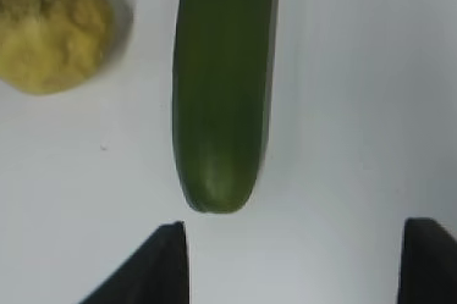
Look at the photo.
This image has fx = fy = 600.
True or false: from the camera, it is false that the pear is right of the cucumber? true
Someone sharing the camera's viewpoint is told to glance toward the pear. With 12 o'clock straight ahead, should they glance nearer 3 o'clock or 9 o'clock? 9 o'clock
